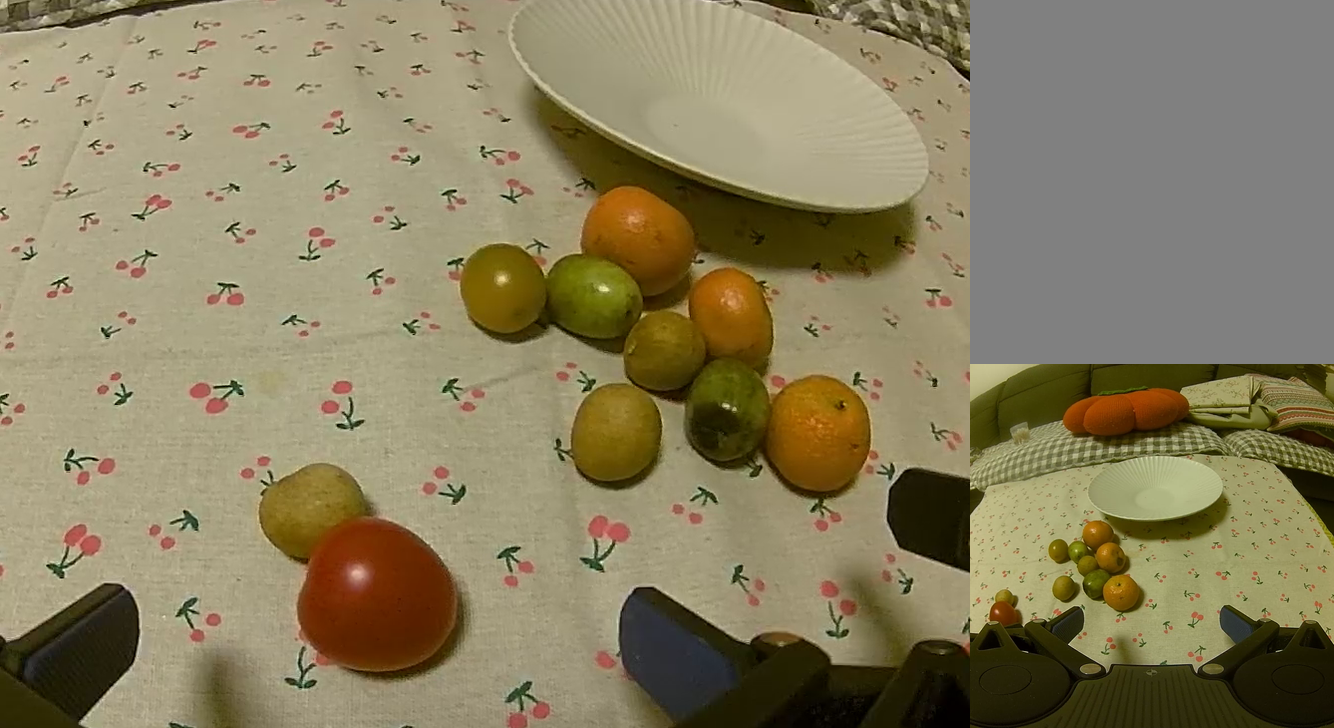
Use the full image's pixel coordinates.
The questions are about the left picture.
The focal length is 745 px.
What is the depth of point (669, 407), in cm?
22.8
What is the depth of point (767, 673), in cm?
8.1
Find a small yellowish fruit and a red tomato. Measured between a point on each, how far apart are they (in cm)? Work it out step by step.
Small yellowish fruit: at (312, 508), depth ≈ 18.7 cm
Red tomato: at (377, 593), depth ≈ 16.5 cm
Gap across the image ≈ 2.3 cm
Depth gap = 18.7 - 16.5 = 2.2 cm
Distance = √(gap across the image² + depth gap²) = √(2.3² + 2.2²) = 3.2 cm
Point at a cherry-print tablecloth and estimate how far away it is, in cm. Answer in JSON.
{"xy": [90, 227], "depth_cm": 28.7}
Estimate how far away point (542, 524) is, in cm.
20.4
